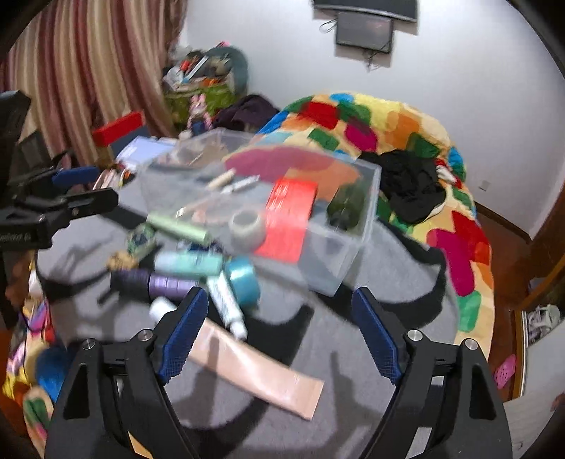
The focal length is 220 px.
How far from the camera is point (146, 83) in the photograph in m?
1.222

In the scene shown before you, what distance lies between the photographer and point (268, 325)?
0.167m

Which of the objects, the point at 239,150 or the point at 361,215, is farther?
the point at 239,150

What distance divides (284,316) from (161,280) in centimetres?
10.9

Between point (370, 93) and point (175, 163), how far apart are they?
1592mm

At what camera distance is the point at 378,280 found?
207 millimetres

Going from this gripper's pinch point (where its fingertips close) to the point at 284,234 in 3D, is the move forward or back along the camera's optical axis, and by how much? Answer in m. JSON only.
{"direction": "forward", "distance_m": 0.040}

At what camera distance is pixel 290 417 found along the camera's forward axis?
112mm

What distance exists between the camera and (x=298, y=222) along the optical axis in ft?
0.514

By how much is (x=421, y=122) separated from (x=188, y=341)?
3.037 feet

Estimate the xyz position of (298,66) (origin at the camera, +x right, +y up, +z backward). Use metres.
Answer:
(0.164, 1.308, -1.331)

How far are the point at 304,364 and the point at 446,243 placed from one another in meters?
0.448

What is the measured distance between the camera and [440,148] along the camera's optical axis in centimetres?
62.6

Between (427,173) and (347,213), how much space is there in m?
0.534

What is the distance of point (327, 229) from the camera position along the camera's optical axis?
15.2 centimetres

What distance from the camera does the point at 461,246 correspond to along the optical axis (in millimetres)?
386

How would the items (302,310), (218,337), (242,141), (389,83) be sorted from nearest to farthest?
(218,337)
(302,310)
(242,141)
(389,83)

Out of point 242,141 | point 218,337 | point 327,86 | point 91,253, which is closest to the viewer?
point 218,337

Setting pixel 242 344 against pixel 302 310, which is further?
pixel 302 310

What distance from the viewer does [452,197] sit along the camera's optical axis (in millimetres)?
506

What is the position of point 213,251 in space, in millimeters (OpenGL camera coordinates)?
(-64, -17, -212)

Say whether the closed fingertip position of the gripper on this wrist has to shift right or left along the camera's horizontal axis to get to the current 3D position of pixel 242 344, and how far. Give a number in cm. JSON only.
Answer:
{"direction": "left", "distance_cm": 2.6}

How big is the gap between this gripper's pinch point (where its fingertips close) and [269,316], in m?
0.055

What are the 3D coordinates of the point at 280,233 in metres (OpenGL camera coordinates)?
(0.002, 0.001, -0.171)

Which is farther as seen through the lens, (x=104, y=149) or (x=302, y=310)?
(x=104, y=149)

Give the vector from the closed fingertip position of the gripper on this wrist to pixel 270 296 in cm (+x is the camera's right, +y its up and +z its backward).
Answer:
(-0.7, -1.8, -5.9)

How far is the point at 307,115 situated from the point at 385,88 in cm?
99.9
